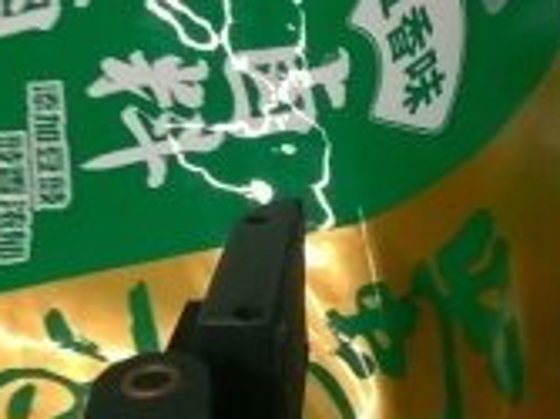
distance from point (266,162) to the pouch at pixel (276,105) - 11 millimeters.
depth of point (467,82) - 116 millimeters.
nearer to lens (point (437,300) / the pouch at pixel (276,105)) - Point (437,300).
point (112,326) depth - 129 millimeters.
